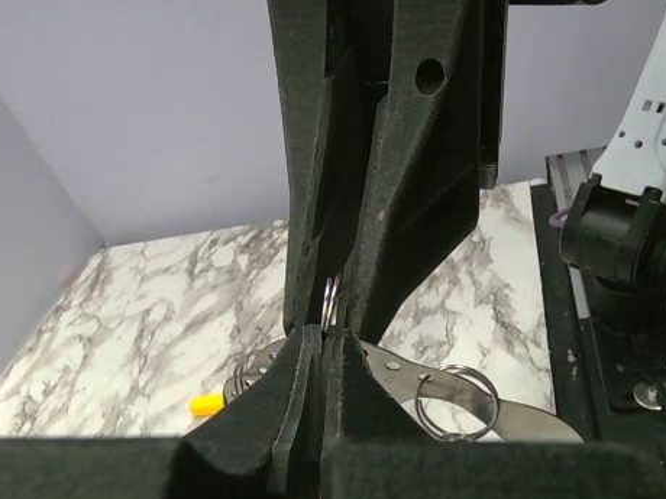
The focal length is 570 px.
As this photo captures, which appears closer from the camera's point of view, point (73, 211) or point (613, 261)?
point (613, 261)

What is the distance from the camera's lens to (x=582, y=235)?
0.445 m

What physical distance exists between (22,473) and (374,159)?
0.137m

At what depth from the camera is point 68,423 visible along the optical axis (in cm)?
65.3

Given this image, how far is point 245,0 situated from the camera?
0.706 m

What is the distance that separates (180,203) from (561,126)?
582 mm

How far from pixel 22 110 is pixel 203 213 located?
302 mm

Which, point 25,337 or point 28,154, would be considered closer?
point 25,337

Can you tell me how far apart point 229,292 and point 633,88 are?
22.43 inches

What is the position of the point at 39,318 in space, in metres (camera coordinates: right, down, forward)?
(-0.441, 0.105, 0.861)

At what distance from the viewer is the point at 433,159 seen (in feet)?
0.566

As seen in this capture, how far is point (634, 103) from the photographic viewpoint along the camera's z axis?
0.431 metres

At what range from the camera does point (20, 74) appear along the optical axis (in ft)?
2.714

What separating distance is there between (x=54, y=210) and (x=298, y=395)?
3.073 ft

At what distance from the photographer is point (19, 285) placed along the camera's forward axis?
0.839 meters

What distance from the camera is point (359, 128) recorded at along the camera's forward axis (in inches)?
7.22

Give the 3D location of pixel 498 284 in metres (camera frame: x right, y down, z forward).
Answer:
(0.181, 0.038, 0.611)

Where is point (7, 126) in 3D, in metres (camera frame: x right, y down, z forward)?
(-0.482, -0.182, 0.859)

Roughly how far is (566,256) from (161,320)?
20.53 inches

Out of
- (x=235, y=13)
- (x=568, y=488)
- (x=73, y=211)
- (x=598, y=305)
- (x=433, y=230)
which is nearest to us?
(x=568, y=488)

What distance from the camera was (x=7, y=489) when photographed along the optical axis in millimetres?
32

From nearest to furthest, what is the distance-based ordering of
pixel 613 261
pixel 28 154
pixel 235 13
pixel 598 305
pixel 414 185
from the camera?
1. pixel 414 185
2. pixel 613 261
3. pixel 598 305
4. pixel 235 13
5. pixel 28 154

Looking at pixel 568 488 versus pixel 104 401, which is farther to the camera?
pixel 104 401
